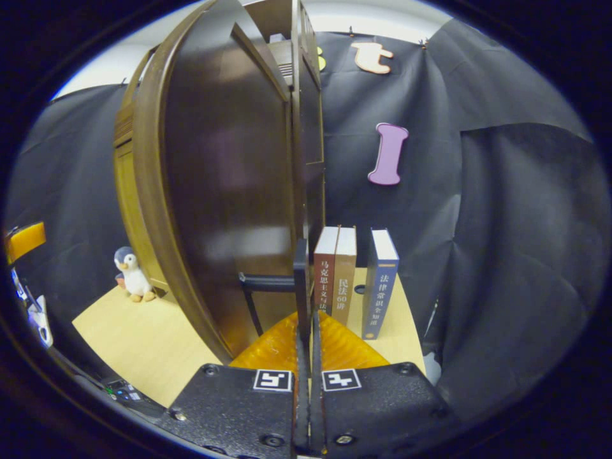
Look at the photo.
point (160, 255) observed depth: 8.1 centimeters
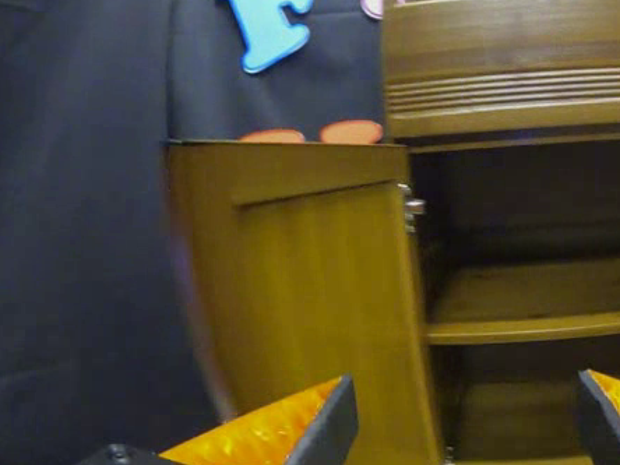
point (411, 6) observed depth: 37.3 centimeters
